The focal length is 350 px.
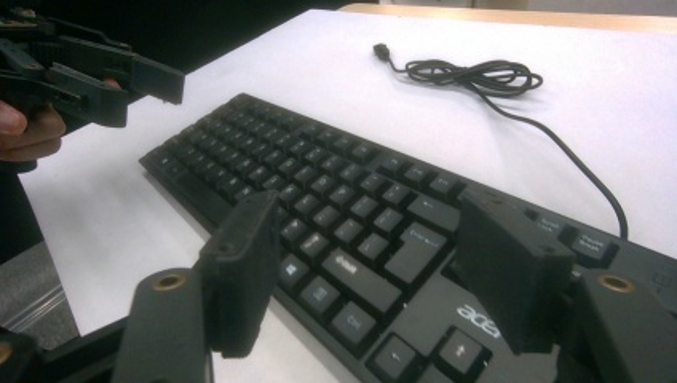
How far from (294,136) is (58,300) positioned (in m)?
1.288

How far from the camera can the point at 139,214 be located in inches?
11.35

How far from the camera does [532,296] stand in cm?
6.9

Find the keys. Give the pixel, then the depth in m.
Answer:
(320, 198), 0.228 m

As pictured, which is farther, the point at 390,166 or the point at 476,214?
the point at 390,166

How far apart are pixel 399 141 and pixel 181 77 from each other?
175 millimetres

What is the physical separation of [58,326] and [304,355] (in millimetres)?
1279

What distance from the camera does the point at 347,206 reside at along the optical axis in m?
0.216

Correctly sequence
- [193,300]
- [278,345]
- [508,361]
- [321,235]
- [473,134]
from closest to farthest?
[193,300]
[508,361]
[278,345]
[321,235]
[473,134]

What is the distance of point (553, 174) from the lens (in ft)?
0.741

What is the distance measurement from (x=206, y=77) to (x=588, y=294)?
20.08 inches

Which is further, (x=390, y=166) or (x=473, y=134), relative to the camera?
(x=473, y=134)

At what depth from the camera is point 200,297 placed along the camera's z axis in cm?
6.2

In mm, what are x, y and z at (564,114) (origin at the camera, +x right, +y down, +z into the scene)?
(176, -61, 267)

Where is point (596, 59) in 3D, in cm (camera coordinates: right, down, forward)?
(23.5, -12.1, 31.2)

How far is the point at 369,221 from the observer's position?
0.665 feet

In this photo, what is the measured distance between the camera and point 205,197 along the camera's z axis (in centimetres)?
25.7

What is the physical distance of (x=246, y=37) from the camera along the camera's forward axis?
61.2cm
